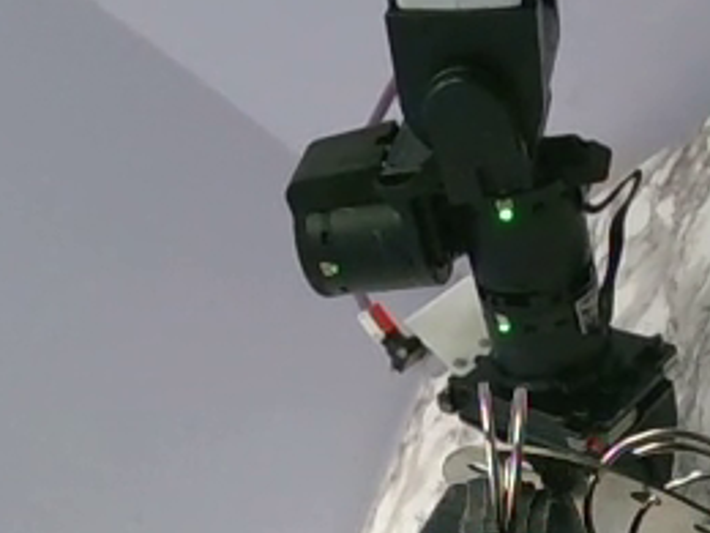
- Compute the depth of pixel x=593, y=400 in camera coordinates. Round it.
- about 48 centimetres
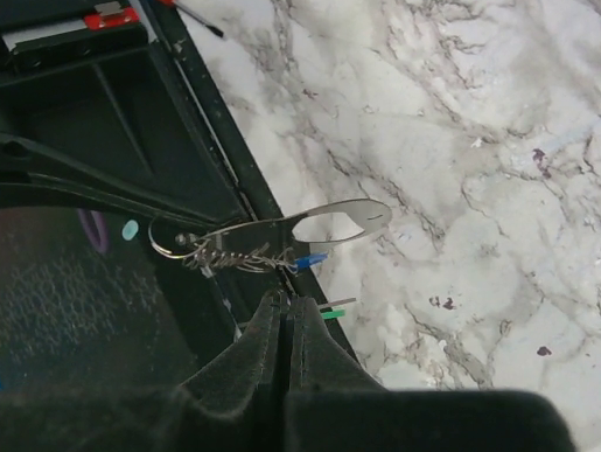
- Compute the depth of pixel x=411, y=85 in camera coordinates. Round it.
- about 39 centimetres
